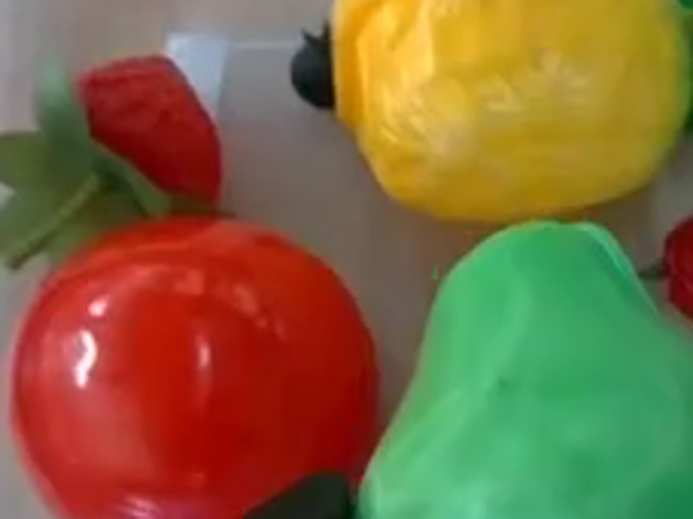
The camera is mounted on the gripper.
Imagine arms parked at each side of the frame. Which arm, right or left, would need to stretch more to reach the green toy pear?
left
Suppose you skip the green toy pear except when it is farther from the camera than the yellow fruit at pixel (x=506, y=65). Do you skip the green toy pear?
yes
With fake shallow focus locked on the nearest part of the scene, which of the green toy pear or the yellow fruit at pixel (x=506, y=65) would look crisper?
the green toy pear
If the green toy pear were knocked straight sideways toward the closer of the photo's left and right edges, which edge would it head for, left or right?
right
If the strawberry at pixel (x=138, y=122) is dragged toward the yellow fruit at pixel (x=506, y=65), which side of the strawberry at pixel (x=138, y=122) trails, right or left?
left
